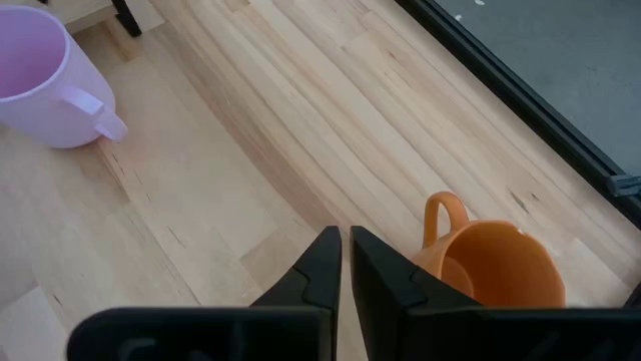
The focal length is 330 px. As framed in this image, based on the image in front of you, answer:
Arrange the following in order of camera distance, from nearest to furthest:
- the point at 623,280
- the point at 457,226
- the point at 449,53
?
1. the point at 457,226
2. the point at 623,280
3. the point at 449,53

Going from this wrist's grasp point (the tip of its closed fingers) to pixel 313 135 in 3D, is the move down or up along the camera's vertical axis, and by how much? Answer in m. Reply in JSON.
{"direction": "up", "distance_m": 0.067}

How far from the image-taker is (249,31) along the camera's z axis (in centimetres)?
37.5

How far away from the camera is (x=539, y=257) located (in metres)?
0.219

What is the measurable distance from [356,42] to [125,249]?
0.327 m

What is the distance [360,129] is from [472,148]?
0.125m

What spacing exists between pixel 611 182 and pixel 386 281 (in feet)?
1.277

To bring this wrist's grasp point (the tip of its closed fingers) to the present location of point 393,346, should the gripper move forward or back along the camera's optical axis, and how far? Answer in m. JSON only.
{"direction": "back", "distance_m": 0.042}

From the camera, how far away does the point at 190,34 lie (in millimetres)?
364

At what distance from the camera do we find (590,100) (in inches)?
59.75

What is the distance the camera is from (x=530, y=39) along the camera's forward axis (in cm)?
160.7

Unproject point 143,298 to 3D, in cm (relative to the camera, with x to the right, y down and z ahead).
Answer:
(-14.5, 9.6, 27.0)

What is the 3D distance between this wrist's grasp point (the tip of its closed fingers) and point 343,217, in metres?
0.204

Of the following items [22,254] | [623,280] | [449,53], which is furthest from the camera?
[449,53]

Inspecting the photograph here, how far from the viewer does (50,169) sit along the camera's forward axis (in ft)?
0.974

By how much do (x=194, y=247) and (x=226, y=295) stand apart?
51mm

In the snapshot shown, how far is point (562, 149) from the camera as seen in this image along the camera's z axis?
35.9cm

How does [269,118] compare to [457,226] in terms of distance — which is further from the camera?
[269,118]

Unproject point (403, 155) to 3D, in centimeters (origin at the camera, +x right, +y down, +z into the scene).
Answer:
(9.0, -2.8, 34.2)

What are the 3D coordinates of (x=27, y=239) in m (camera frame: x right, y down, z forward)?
(-0.248, 0.048, 0.275)

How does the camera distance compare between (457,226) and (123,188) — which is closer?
(457,226)

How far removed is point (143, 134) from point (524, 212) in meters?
0.394

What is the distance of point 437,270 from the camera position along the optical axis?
0.679ft

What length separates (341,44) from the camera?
0.382 meters

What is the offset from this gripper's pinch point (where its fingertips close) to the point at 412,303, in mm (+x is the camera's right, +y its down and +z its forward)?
(7, 4, -49)

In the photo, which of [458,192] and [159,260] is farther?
[458,192]

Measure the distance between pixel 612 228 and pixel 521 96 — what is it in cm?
16.8
